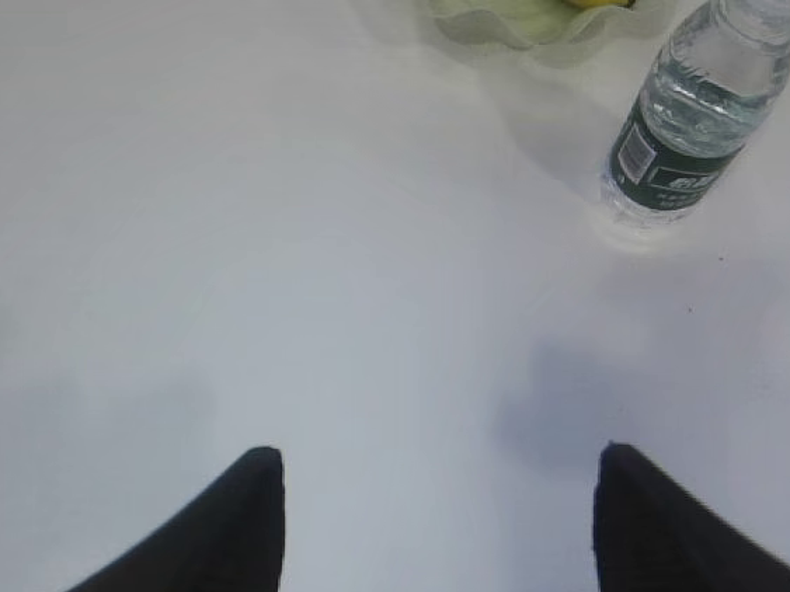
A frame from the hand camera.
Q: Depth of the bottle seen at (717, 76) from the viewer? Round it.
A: approximately 31 cm
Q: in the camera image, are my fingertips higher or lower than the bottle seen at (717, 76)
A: lower
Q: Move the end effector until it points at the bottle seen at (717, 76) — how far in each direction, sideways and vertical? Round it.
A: right: 12 cm and up: 6 cm
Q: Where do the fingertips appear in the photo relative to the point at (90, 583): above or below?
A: above
